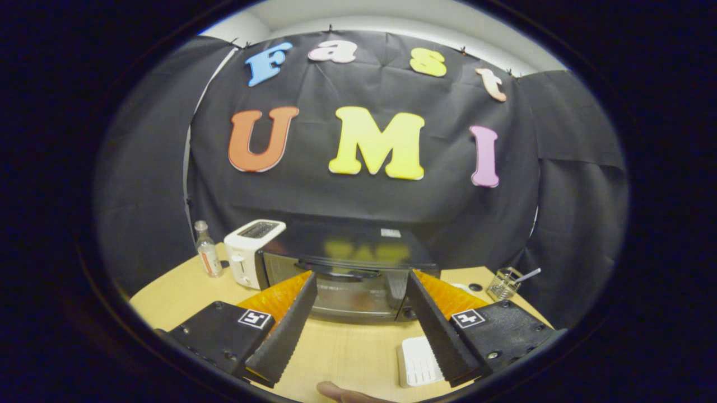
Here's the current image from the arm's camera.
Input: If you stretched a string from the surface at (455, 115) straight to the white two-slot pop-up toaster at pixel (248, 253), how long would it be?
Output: 35.2 inches.
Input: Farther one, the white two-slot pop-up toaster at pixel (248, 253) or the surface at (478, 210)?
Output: The surface at (478, 210).
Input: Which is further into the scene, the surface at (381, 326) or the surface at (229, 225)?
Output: The surface at (229, 225).
